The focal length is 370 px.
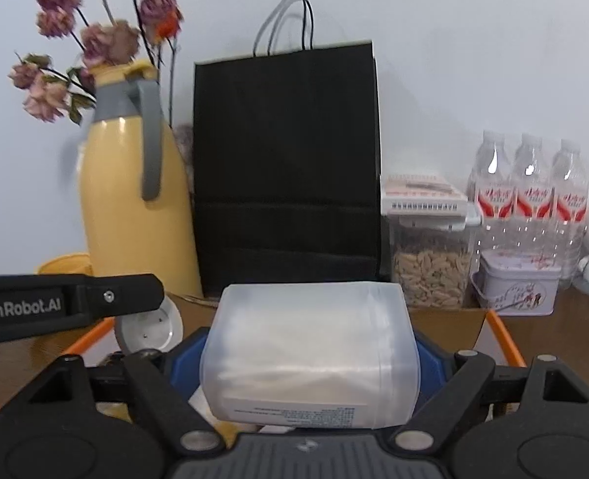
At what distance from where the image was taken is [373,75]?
37.6cm

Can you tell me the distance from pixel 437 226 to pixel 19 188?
0.99 meters

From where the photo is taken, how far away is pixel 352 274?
0.45 m

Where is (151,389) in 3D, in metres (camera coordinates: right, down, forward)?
(-0.032, 0.033, 0.072)

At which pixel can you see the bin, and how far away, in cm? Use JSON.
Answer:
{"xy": [501, 334], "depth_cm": 23.5}

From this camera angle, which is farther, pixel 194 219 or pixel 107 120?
pixel 194 219

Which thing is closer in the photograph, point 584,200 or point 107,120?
point 107,120

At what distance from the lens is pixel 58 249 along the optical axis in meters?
0.77

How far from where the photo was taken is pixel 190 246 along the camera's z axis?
429 mm

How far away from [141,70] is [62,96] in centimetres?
18.8

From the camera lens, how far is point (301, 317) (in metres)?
0.13

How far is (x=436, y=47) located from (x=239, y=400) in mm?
524

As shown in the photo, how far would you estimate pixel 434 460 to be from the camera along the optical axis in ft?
0.16

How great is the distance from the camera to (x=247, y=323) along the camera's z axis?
0.13 m

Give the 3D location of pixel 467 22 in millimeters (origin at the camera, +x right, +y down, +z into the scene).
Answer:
(249, -320, 422)

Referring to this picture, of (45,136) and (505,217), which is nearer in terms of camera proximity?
(505,217)

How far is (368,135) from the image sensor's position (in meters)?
0.40

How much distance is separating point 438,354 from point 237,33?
0.57 metres
